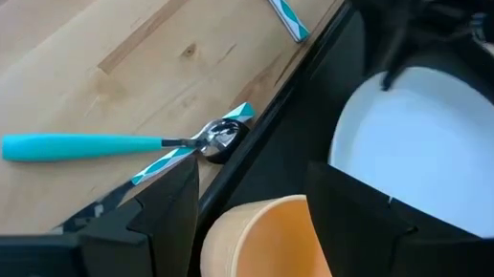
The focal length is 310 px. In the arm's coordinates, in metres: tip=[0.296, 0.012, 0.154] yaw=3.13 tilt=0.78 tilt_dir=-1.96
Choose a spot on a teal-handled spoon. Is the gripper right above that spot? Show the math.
Teal-handled spoon: pixel (79, 145)
Where the gripper would land: (172, 207)
Gap right in the image ≈ -0.073 m
Gap up in the image ≈ 0.042 m
Image right, in the arm's axes = (cos(yaw), sin(yaw)) = (cos(3.13), sin(3.13)) = (-1.000, 0.012)
Image up, in the arm's axes = (-sin(yaw), cos(yaw)) = (-0.012, -1.000)
Move = gap right × image right + gap up × image up = -0.073 × (-1.000, 0.012) + 0.042 × (-0.012, -1.000) = (0.072, -0.043) m
New position = tip + move = (0.296, 0.012) + (0.072, -0.043) = (0.368, -0.031) m
Length of the move = √(0.072² + (-0.043)²) = 0.084 m
Lined up (within 0.02 m)? 0.084 ≥ 0.02, so no
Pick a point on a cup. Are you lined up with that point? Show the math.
Cup: pixel (265, 244)
Where the gripper would land: (172, 207)
Gap right in the image ≈ 0.070 m
Gap up in the image ≈ -0.027 m
Image right, in the arm's axes = (cos(yaw), sin(yaw)) = (cos(3.13), sin(3.13)) = (-1.000, 0.012)
Image up, in the arm's axes = (-sin(yaw), cos(yaw)) = (-0.012, -1.000)
Move = gap right × image right + gap up × image up = 0.070 × (-1.000, 0.012) + (-0.027) × (-0.012, -1.000) = (-0.070, 0.028) m
New position = tip + move = (0.296, 0.012) + (-0.070, 0.028) = (0.226, 0.040) m
Length of the move = √((-0.070)² + 0.028²) = 0.075 m
Lined up (within 0.02 m)? 0.075 ≥ 0.02, so no
